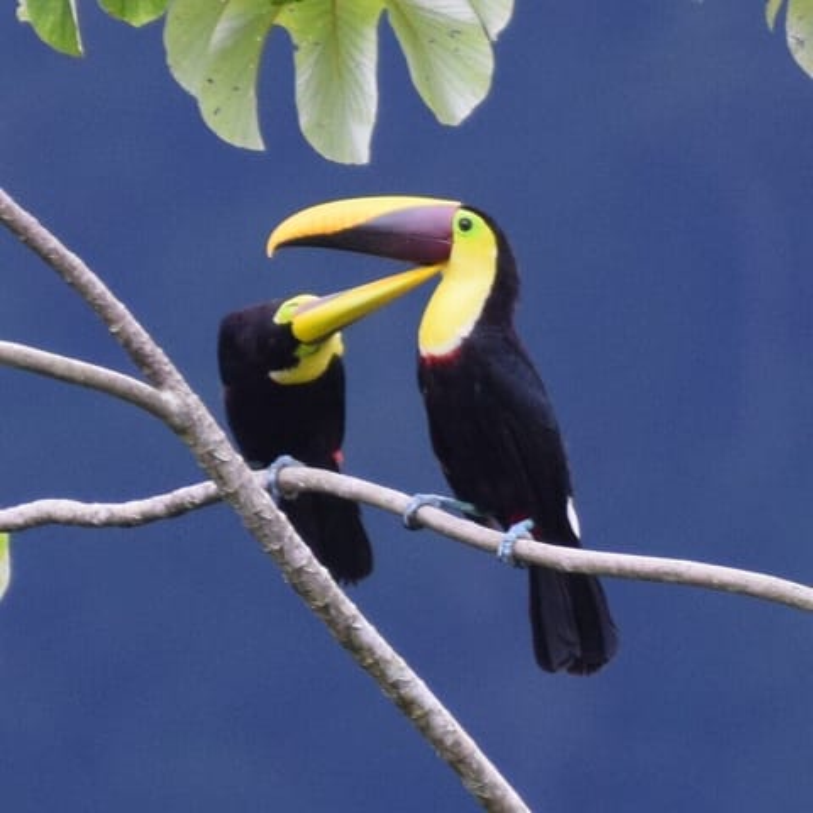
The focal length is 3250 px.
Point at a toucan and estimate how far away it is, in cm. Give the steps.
Location: (481, 395)
Opposite edges: (393, 199), (600, 666)
Size in pixels = √((600 - 393)² + (666 - 199)²) = 511 px
Physical size ≈ 43.0 cm
Distance from the camera = focal length · physical size / size in pixels = 3250 · 43.0 / 511 = 273.5 cm
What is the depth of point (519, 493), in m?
2.726
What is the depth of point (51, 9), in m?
1.807
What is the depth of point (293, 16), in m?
1.944
